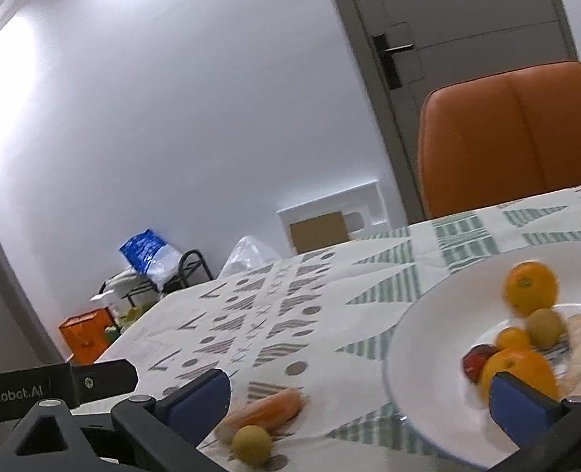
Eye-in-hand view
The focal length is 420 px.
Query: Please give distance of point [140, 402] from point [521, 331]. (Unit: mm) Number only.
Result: 212
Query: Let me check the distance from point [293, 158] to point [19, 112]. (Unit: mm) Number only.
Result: 1747
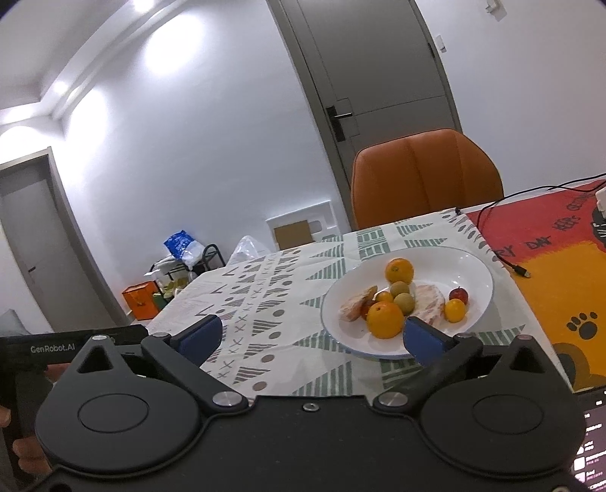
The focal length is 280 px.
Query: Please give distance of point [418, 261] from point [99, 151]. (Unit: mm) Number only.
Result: 2666
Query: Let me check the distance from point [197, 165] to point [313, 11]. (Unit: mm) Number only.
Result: 1326
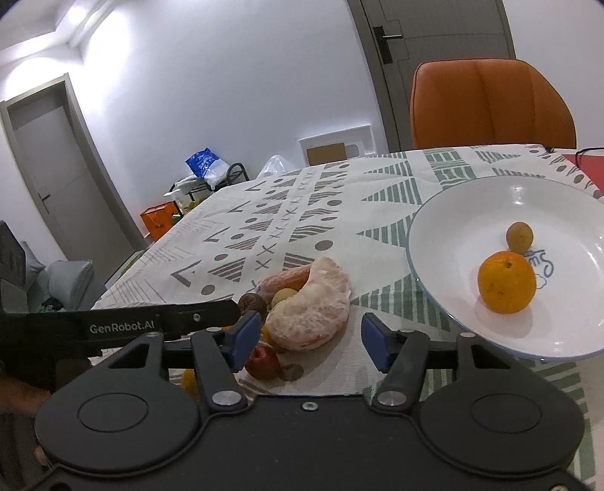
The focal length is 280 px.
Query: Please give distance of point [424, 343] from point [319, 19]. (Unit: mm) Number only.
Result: 1706
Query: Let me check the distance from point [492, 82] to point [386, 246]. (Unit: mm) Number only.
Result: 635
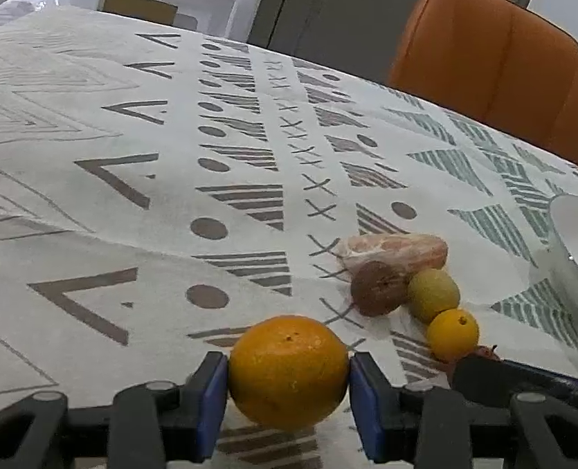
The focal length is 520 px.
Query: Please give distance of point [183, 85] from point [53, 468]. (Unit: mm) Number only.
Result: 335
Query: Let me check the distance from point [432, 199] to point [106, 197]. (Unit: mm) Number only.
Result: 214
